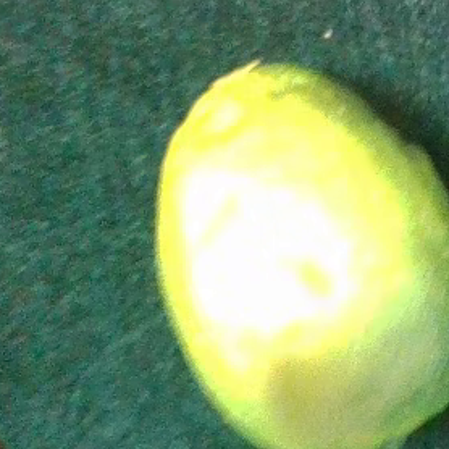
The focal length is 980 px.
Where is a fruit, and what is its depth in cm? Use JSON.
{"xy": [317, 270], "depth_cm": 18.3}
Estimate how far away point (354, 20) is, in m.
0.234
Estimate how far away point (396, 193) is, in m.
0.190
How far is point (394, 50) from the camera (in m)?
0.235
